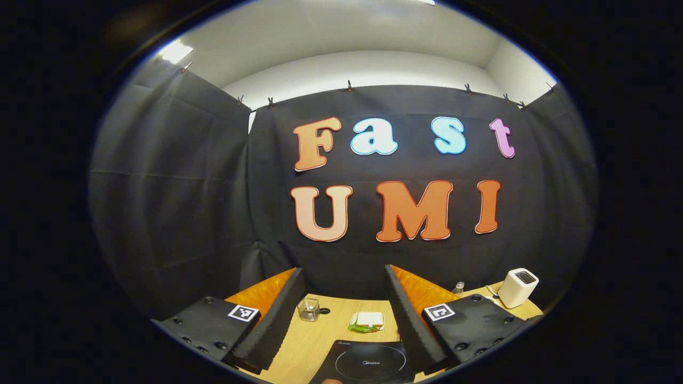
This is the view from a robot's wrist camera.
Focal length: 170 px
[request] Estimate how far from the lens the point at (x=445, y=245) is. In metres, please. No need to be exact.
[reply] 0.68 m
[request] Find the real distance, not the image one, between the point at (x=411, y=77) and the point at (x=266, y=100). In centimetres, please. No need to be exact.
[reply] 111 cm
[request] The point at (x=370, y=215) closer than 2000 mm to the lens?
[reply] yes
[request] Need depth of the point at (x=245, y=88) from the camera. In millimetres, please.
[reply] 1559 mm
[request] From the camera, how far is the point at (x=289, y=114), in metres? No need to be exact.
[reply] 0.97 m
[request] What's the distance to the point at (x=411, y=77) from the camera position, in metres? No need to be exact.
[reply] 0.87 m
